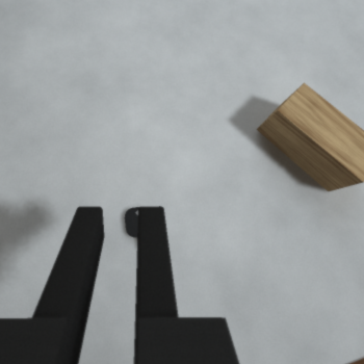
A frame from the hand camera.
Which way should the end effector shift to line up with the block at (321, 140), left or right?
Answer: right
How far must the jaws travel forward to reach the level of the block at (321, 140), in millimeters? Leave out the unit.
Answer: 88
